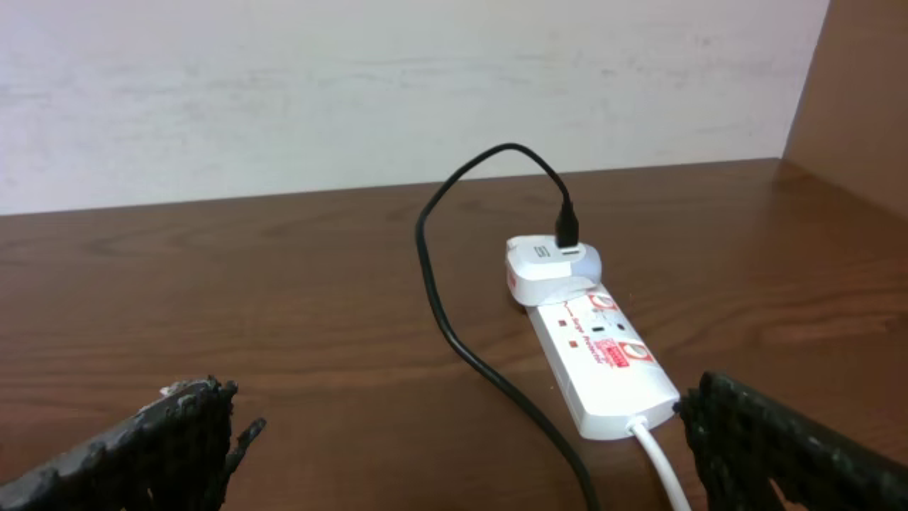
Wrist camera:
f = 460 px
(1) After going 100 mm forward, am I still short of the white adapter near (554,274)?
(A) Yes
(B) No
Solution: A
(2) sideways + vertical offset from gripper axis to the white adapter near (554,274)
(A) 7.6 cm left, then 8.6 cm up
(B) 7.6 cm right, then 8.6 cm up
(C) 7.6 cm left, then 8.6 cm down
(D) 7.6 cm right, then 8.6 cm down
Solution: D
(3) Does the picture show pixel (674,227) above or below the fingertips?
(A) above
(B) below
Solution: A
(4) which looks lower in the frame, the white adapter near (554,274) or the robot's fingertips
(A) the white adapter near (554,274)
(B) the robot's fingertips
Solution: B
